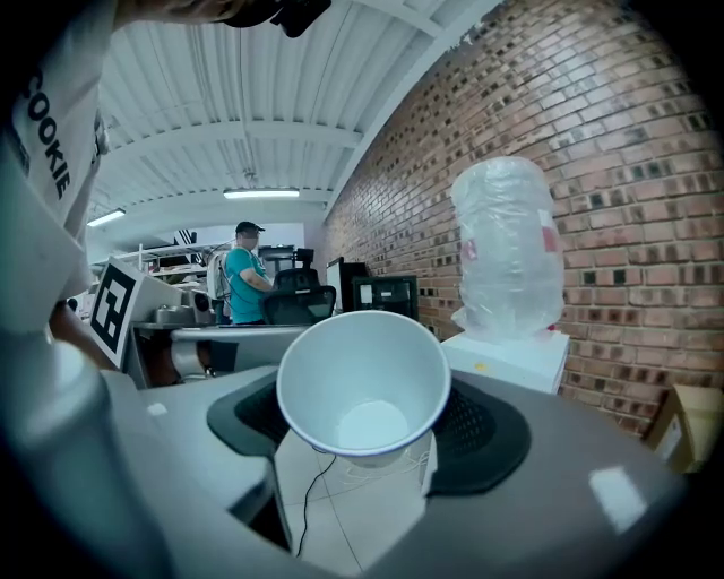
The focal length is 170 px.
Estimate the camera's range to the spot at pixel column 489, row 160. 0.304 metres.
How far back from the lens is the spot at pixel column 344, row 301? 1.288 metres.
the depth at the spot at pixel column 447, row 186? 0.789 metres.
